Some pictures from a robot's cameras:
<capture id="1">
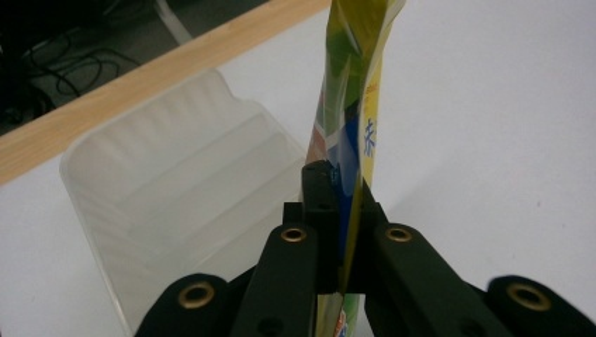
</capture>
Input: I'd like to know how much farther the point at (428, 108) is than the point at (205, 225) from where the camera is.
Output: 4.9 cm
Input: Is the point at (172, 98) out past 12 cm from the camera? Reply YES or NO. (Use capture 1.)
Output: YES
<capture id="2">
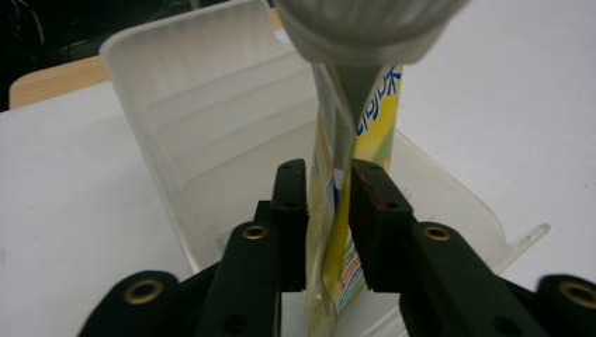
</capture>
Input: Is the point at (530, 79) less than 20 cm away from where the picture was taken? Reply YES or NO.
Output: NO
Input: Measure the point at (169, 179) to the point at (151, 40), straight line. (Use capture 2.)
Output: 10.0 cm
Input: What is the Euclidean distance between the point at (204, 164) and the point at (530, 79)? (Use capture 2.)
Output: 33.7 cm
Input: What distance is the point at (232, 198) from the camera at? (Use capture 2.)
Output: 22.6 cm
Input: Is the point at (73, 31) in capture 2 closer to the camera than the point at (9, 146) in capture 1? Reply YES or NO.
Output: NO
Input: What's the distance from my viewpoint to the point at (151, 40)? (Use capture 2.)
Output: 21.0 cm
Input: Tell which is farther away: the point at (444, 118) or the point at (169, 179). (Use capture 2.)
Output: the point at (444, 118)
